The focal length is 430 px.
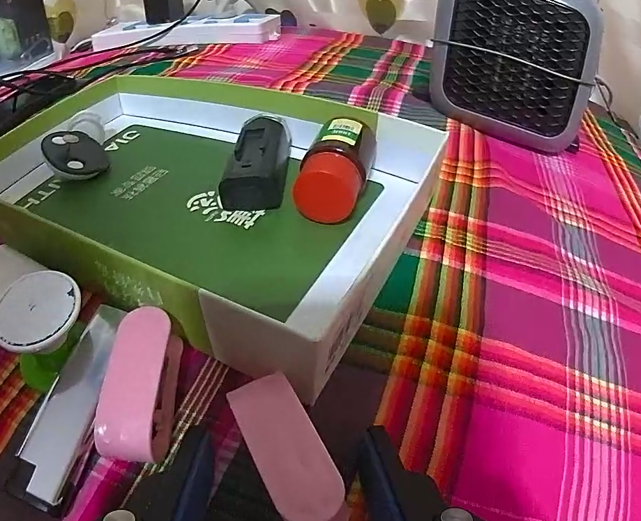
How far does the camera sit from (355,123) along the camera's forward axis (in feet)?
0.687

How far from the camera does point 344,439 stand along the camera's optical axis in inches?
4.84

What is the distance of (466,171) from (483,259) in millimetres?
81

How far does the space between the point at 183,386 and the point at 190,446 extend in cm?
4.2

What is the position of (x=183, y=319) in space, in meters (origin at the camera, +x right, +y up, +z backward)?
(-0.044, -0.018, -0.132)

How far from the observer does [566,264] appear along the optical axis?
19.1 centimetres

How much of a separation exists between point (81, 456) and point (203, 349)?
0.055 meters

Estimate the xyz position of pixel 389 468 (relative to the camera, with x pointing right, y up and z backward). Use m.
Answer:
(0.017, -0.047, -0.089)

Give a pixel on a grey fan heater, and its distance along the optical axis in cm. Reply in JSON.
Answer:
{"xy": [520, 49], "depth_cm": 24.3}

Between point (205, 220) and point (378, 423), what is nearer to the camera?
point (378, 423)

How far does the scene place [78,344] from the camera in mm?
131

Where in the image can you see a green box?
(118,253)

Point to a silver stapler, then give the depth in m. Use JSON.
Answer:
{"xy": [62, 419], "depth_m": 0.109}

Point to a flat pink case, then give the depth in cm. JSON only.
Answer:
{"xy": [289, 464], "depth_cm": 9.5}

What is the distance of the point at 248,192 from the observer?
195 millimetres

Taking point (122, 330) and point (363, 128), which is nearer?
point (122, 330)

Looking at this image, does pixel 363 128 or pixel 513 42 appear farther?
pixel 513 42

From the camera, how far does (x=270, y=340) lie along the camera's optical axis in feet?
0.382

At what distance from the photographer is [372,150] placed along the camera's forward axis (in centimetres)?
21.1

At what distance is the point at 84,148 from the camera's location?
0.221m
